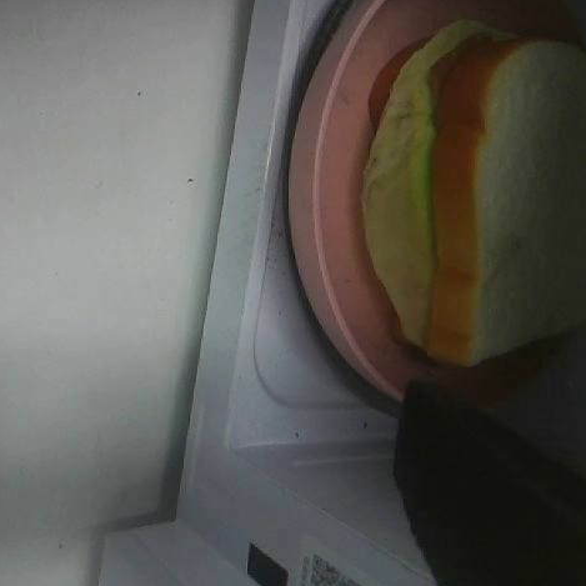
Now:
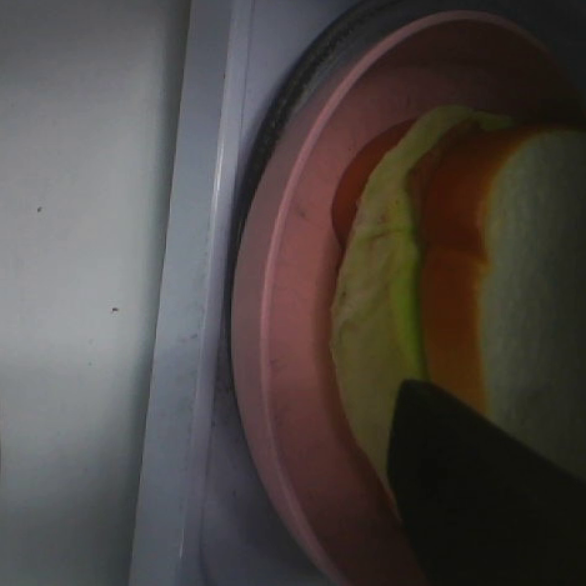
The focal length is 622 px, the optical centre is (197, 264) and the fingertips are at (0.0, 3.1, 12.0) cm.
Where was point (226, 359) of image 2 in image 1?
[280, 211]
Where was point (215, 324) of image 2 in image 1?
[274, 181]
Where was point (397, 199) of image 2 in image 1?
[421, 89]
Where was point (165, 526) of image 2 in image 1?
[230, 325]
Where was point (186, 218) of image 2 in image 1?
[254, 102]
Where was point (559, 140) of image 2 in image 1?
[551, 50]
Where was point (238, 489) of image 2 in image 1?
[283, 310]
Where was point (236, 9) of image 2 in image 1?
out of view
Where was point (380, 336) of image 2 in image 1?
[400, 194]
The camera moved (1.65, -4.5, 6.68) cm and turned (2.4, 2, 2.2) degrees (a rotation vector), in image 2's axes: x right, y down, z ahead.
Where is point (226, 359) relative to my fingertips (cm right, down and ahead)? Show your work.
In image 1: (280, 211)
Lens distortion: small
With the camera's turn undone = (280, 211) rotated by (-2.4, -2, -2.2) degrees = (256, 235)
Parallax in y = 235 - 359 = -124 px
Pixels from centre = 235 - 264 = -29 px
Depth = (focal length * move down - pixels from centre * move ahead) / parallax = (622 * (-4.5) - (-29) * 6.68) / (-124) = (-2799 - (-193.72)) / (-124) = -2605.28 / (-124) = 21.0 cm
Right of the camera = (x - centre x) * depth / focal length = (226 - 197) * 21.0 / 622 = 1.0 cm
Down from the camera = (y - centre y) * depth / focal length = (359 - 264) * 21.0 / 622 = 3.2 cm
From the fingertips = (right, down, depth) - fingertips = (1.0, 3.2, 21.0) - (0.0, 3.1, 12.0) = (1.0, 0.1, 9.0) cm
Is that point where the fingertips would close? no
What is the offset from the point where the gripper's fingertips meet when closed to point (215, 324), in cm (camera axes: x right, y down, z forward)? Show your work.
In image 1: (274, 181)
Lens distortion: small
With the camera's turn undone = (274, 181) rotated by (-2.4, -2, -2.2) degrees = (249, 205)
Parallax in y = 205 - 324 = -119 px
Pixels from centre = 205 - 264 = -59 px
Depth = (focal length * move down - pixels from centre * move ahead) / parallax = (622 * (-4.5) - (-59) * 6.68) / (-119) = (-2799 - (-394.12)) / (-119) = -2404.88 / (-119) = 20.2 cm
Right of the camera = (x - centre x) * depth / focal length = (215 - 197) * 20.2 / 622 = 0.6 cm
Down from the camera = (y - centre y) * depth / focal length = (324 - 264) * 20.2 / 622 = 1.9 cm
From the fingertips = (right, down, depth) - fingertips = (0.6, 1.9, 20.2) - (0.0, 3.1, 12.0) = (0.6, -1.2, 8.2) cm
Is that point where the fingertips would close? no
